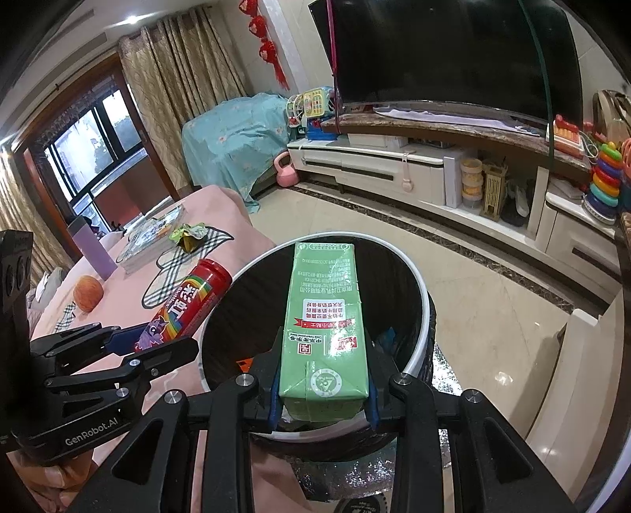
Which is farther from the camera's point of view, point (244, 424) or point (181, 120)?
point (181, 120)

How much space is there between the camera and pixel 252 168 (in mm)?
1549

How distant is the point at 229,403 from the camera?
6.5cm

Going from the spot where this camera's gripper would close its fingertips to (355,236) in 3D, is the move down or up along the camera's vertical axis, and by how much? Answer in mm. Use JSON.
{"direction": "up", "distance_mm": 71}

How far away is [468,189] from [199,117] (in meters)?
2.248

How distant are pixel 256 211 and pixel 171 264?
1.293 metres

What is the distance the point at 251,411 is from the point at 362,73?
1.337 meters

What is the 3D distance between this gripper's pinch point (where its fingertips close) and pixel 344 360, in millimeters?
44

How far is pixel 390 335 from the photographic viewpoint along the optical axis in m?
0.278

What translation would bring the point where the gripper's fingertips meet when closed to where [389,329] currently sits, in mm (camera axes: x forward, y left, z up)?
(153, -83, -35)

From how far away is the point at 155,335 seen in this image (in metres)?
0.125

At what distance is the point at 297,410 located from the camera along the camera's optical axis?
8.9 centimetres

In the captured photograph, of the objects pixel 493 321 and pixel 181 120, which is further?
pixel 181 120

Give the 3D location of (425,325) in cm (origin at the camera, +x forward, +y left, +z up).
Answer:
(14.3, -6.7, -3.5)

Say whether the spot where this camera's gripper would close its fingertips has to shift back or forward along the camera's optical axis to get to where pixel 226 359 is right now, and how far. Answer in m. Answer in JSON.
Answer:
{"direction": "forward", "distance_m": 0.082}

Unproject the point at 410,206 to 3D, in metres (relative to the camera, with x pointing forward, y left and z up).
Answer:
(1.054, -0.418, 0.301)

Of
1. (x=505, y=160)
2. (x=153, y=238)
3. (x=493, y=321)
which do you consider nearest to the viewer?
(x=153, y=238)

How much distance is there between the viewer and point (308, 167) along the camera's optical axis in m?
1.502

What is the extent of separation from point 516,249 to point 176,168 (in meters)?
2.688

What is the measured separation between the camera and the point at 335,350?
89 mm

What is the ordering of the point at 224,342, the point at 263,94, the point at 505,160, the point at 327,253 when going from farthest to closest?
1. the point at 263,94
2. the point at 505,160
3. the point at 224,342
4. the point at 327,253

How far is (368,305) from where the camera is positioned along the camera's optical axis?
27.7 centimetres

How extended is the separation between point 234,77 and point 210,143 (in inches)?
43.63

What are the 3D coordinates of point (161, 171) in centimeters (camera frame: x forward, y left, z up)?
(199.3, 167.6, 104.5)

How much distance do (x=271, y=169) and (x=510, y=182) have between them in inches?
59.40

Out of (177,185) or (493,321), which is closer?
(493,321)

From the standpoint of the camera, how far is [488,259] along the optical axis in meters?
0.759
